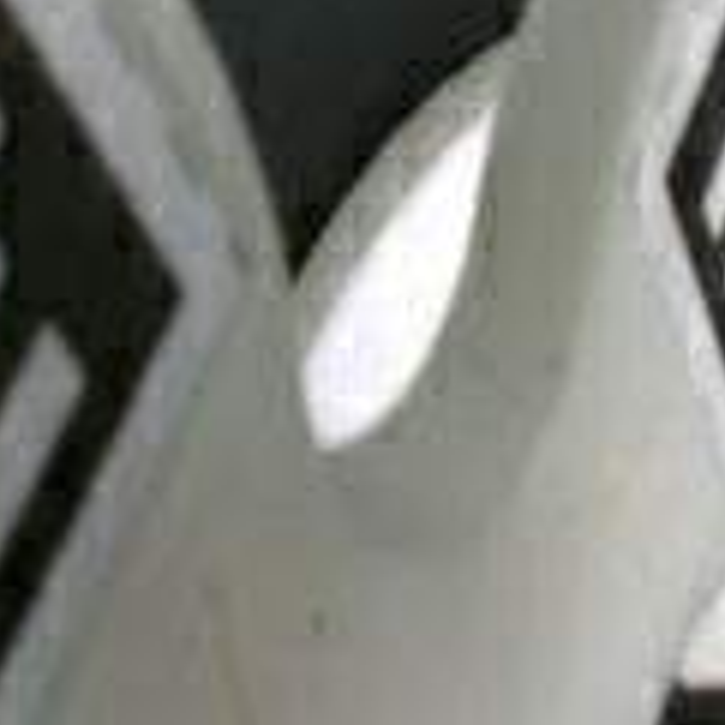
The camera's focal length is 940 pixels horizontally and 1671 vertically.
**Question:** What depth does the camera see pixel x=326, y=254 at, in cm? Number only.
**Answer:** 17.5

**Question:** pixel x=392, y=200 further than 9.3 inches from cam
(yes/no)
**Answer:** No

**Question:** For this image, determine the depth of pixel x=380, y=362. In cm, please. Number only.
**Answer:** 18.6

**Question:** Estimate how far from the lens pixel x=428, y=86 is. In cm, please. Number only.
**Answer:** 18.6

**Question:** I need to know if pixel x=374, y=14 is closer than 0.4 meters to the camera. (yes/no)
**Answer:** Yes

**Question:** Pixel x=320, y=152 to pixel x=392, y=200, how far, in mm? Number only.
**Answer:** 18

